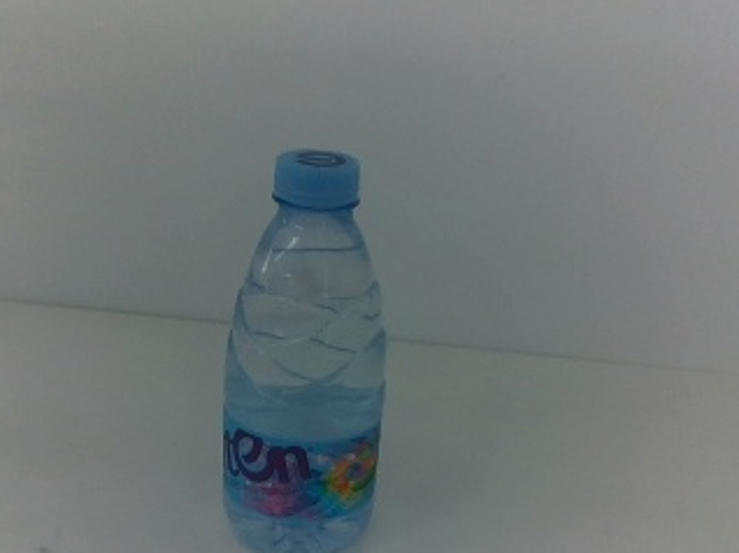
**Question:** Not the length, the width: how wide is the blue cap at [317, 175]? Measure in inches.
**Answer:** 1.2 inches

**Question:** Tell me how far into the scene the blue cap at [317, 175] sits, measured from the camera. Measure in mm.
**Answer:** 379 millimetres

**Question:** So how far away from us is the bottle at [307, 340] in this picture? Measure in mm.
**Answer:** 398 millimetres

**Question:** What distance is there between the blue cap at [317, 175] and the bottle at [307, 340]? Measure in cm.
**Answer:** 6.2 centimetres

